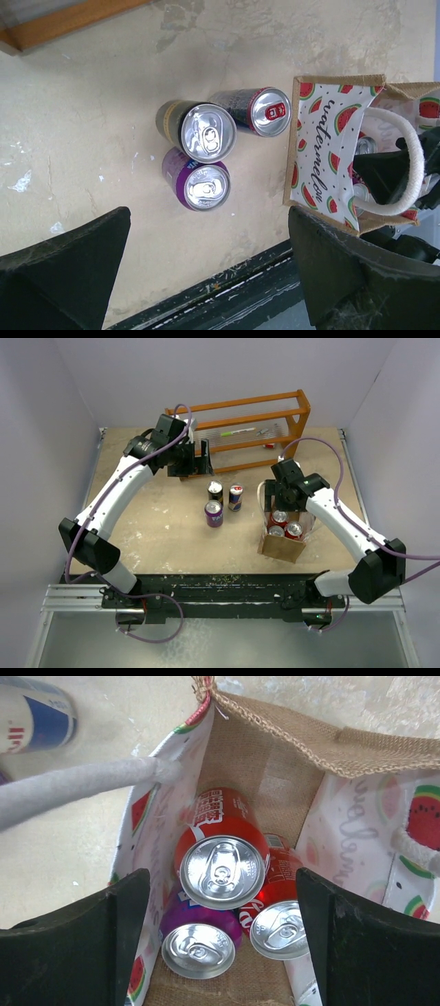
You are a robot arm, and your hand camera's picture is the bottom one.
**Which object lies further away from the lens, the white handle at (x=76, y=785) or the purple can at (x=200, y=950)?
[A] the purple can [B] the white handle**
[A] the purple can

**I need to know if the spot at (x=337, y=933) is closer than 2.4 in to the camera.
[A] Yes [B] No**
[B] No

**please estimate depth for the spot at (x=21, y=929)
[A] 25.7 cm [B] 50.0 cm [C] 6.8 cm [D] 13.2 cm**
[C] 6.8 cm

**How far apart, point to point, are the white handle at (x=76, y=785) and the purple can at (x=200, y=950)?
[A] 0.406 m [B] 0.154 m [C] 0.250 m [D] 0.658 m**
[B] 0.154 m

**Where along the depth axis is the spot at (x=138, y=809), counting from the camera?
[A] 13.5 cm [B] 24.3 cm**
[A] 13.5 cm

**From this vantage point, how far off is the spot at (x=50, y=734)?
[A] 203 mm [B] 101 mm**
[A] 203 mm

